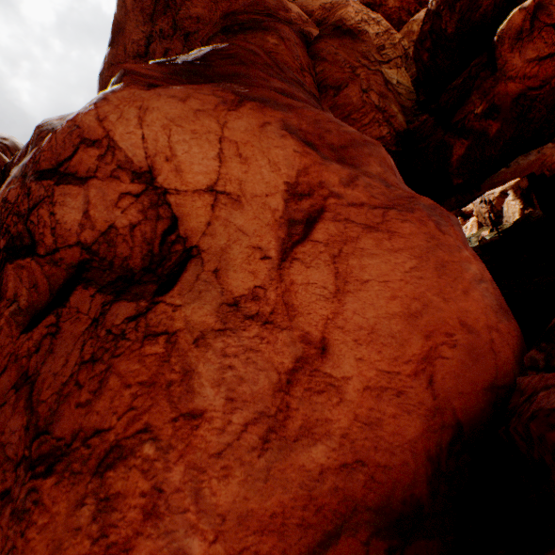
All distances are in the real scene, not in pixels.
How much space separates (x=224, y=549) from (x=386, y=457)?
3.21 m

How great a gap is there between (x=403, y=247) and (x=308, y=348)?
3.71 m

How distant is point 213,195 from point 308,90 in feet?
29.0

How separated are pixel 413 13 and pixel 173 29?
23118 millimetres

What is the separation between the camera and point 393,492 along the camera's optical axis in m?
5.61

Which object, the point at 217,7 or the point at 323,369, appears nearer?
the point at 323,369

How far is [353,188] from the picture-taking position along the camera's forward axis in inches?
321

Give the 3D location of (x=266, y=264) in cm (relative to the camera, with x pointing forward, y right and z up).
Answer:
(672, -24, 27)

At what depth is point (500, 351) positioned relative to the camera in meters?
7.19

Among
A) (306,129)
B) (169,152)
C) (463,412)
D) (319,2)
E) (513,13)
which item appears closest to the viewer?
(463,412)

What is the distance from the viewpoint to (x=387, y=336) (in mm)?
6475

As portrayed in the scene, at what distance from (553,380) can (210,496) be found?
6397 millimetres

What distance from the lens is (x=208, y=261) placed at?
22.8ft

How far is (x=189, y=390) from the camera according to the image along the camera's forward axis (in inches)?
214

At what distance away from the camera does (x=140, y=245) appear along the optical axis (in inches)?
294

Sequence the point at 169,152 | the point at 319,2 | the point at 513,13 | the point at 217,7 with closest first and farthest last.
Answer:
1. the point at 169,152
2. the point at 513,13
3. the point at 217,7
4. the point at 319,2

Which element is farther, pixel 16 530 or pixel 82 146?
pixel 82 146

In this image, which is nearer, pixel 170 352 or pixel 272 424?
pixel 272 424

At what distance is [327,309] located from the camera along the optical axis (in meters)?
6.34

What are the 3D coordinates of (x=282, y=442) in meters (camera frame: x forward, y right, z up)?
(5.35, 0.10, -2.99)

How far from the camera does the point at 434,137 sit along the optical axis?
18.6m

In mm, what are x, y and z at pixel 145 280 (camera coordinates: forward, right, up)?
(7140, -3137, -89)

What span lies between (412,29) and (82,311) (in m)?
32.4
